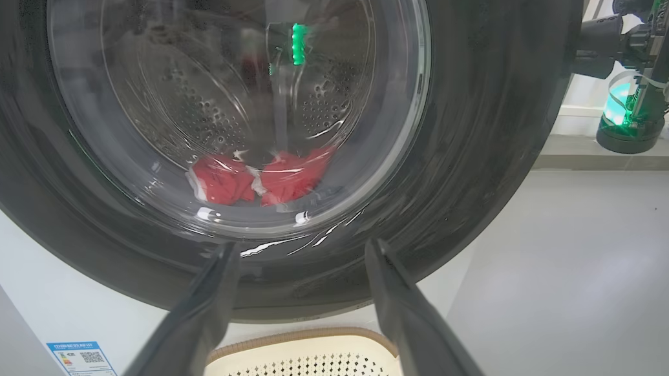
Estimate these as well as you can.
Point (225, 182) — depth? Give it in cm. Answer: About 38 centimeters.
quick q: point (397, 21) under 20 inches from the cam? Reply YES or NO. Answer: YES.
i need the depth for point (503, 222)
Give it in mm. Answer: About 1044 millimeters.
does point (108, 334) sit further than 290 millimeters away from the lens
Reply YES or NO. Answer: YES.
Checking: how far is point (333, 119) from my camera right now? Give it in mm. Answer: About 375 millimeters.
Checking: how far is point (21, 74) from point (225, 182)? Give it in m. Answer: About 0.21 meters.
